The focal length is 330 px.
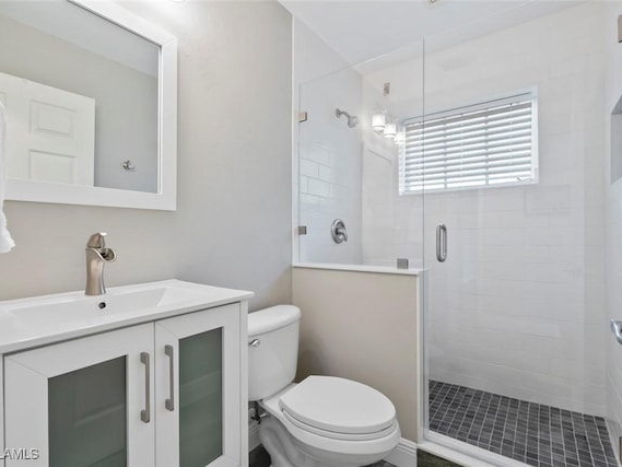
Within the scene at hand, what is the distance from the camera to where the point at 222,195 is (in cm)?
164

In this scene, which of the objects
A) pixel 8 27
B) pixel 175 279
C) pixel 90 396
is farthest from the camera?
pixel 175 279

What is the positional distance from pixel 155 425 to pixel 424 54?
2204 millimetres

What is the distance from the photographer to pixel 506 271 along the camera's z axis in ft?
7.12

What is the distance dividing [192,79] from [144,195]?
0.59m

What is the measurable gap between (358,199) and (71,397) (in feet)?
5.73

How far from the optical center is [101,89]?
1.25 meters

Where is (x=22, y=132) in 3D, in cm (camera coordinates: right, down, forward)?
(-91, -32, 106)

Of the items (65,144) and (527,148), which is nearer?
(65,144)

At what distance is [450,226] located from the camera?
2.26m

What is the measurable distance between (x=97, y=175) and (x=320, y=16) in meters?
1.70

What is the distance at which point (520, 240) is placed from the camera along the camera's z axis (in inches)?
83.8

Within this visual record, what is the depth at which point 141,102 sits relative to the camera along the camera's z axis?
4.43 feet

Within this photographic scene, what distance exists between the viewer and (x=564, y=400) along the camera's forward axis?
1.95 meters

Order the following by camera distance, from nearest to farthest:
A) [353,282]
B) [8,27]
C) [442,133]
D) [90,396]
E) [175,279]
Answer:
1. [90,396]
2. [8,27]
3. [175,279]
4. [353,282]
5. [442,133]

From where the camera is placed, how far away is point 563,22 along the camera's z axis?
2.00 meters

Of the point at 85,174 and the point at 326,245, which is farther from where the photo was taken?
the point at 326,245

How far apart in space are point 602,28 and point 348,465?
2624mm

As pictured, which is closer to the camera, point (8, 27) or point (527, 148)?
point (8, 27)

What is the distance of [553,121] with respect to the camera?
2038mm

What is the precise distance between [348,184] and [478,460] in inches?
63.5

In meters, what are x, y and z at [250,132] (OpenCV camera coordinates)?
(-0.33, -0.55, 1.81)

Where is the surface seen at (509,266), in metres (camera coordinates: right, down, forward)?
(1.30, 0.21, 2.16)
